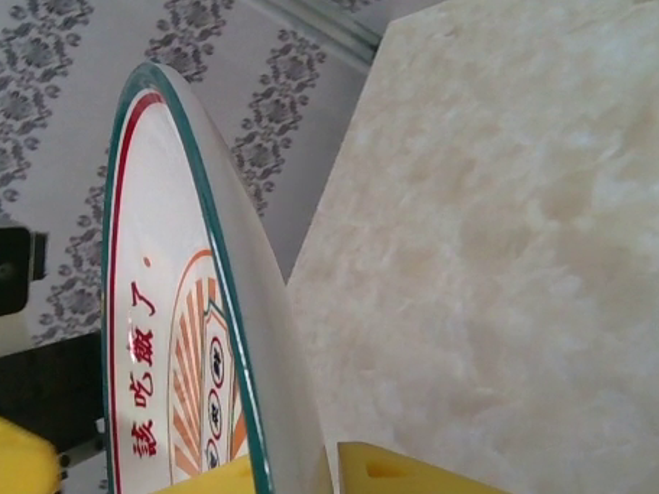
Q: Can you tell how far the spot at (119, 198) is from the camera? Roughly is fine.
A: About 18 centimeters
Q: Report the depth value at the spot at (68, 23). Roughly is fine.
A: About 59 centimeters
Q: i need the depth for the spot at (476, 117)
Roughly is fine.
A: About 48 centimeters
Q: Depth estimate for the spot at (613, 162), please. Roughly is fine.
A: About 35 centimeters
